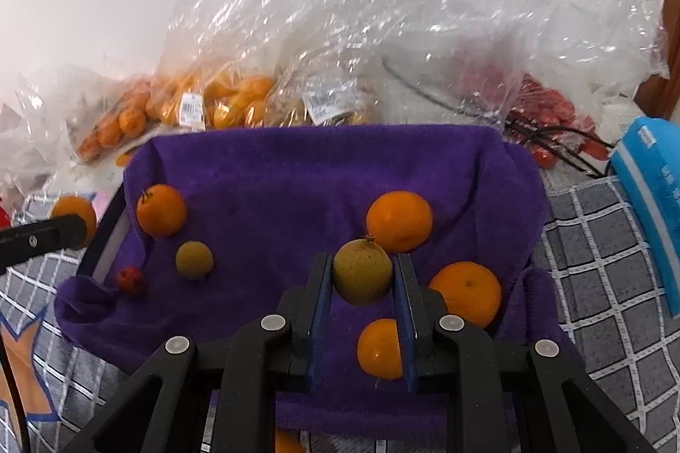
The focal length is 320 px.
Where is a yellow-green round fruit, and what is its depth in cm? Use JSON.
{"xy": [362, 278], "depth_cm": 10.5}
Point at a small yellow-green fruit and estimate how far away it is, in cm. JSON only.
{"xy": [194, 260], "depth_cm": 18.7}
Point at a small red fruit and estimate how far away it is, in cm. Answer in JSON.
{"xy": [131, 280], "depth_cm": 17.8}
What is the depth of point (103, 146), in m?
0.315
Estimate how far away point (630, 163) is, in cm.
19.1
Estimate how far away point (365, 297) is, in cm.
10.6
